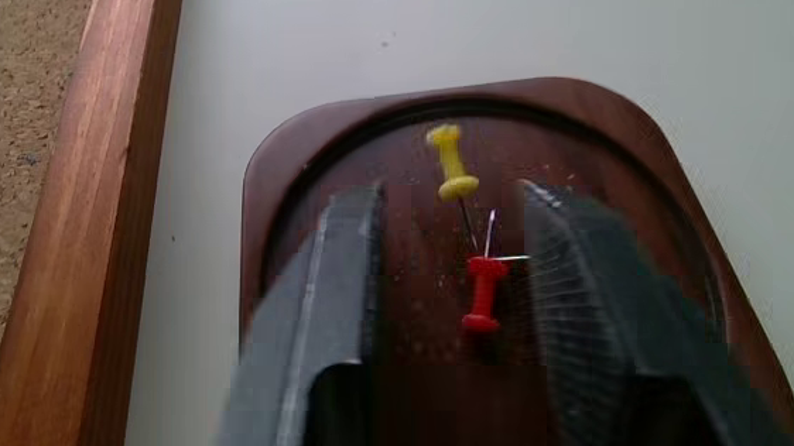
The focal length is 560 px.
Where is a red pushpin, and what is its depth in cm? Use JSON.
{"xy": [482, 291], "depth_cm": 9.4}
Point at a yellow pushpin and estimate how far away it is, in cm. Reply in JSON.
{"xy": [449, 164], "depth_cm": 10.8}
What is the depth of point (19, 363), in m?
0.098
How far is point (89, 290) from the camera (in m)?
0.105
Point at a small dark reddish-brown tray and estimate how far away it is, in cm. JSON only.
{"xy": [627, 126], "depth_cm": 12.2}
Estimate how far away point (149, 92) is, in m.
0.137
